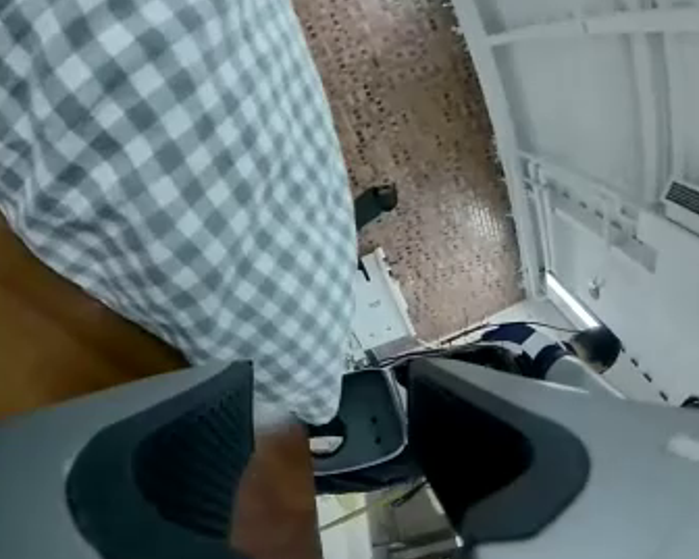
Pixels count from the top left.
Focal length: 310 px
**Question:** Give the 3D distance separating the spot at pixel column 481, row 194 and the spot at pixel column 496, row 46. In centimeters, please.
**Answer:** 162.6 centimeters

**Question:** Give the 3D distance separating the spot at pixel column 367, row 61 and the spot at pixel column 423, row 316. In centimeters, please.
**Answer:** 332.9 centimeters

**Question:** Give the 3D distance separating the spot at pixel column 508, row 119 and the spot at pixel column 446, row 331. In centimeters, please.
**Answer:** 307.2 centimeters

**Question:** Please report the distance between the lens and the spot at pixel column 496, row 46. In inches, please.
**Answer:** 95.4 inches

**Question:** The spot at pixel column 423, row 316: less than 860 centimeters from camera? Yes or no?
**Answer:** yes

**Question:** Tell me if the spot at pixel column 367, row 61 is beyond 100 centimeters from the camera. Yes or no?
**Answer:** yes

